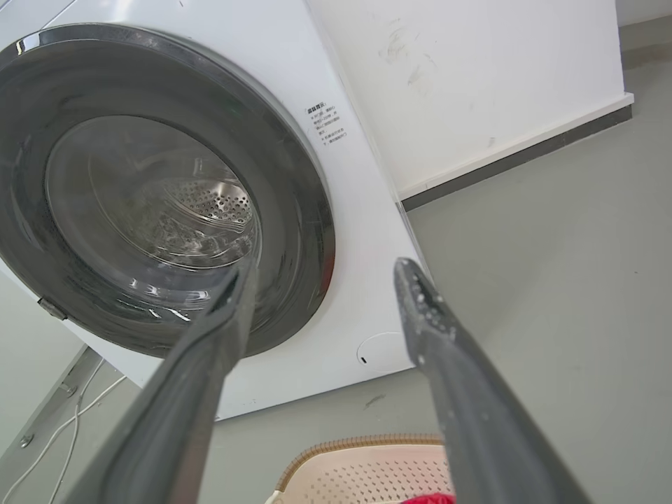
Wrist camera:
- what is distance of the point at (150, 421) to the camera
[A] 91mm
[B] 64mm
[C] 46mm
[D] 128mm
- B
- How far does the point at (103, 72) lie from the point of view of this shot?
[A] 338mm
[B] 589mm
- A
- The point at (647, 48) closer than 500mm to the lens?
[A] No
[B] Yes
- A
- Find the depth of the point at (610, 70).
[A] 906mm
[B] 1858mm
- A
